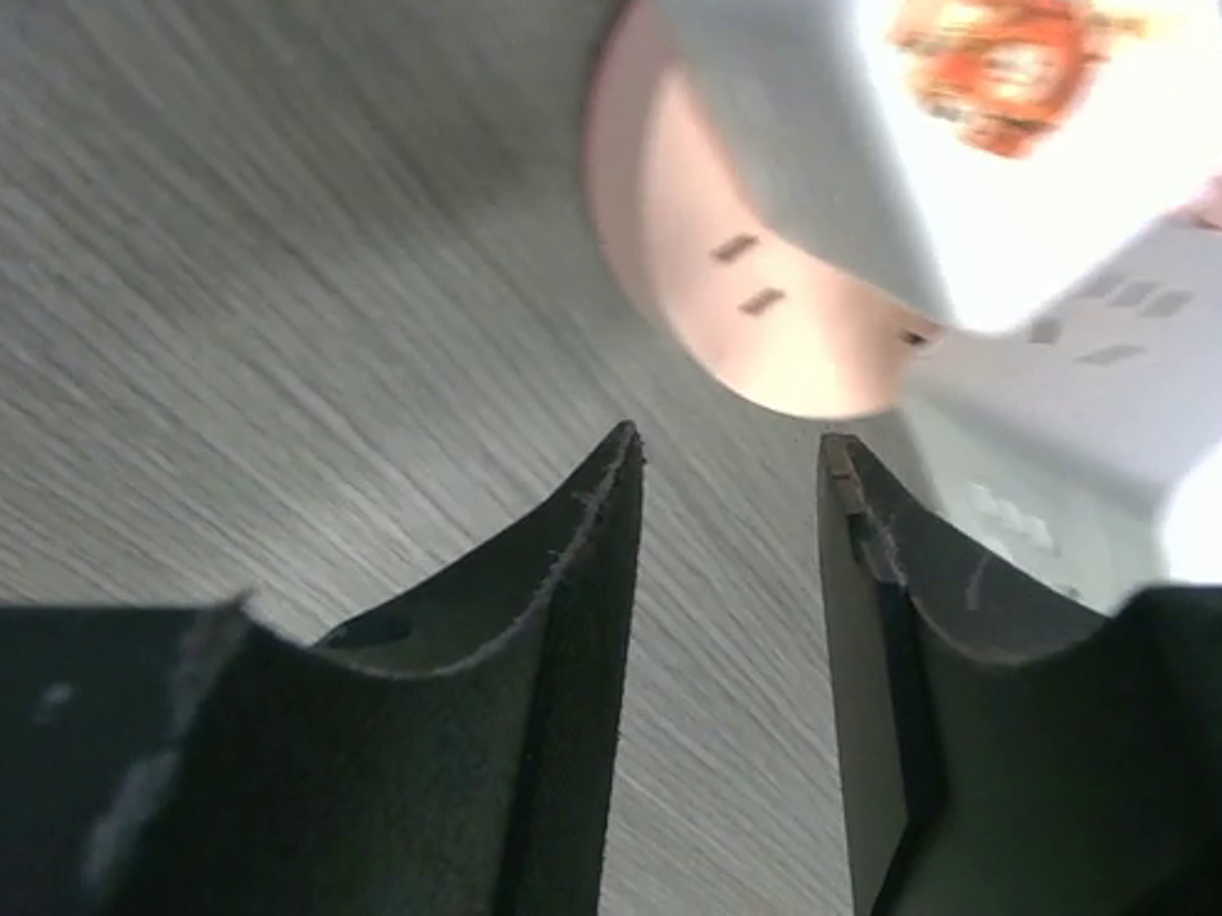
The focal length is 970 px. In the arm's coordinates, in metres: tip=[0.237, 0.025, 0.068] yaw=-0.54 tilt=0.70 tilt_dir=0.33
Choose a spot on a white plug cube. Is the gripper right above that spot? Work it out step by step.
White plug cube: pixel (1213, 416)
Going straight down, the gripper lands at: (596, 326)
Error right in the image ≈ 0.056 m
Error up in the image ≈ 0.010 m (as if seen from straight overhead; perspective puts the point's pixel below the landing spot)
Image right, in the arm's axes = (cos(yaw), sin(yaw)) = (cos(-0.54), sin(-0.54)) = (0.858, -0.514)
Image up, in the arm's axes = (-sin(yaw), cos(yaw)) = (0.514, 0.858)
Move = error right · image right + error up · image up = 0.056 · (0.858, -0.514) + 0.010 · (0.514, 0.858) = (0.053, -0.020) m
New position = tip + move = (0.237, 0.025) + (0.053, -0.020) = (0.290, 0.005) m
Length of the move = √(0.053² + (-0.020)²) = 0.057 m
Lined up (within 0.02 m)? 0.057 ≥ 0.02, so no
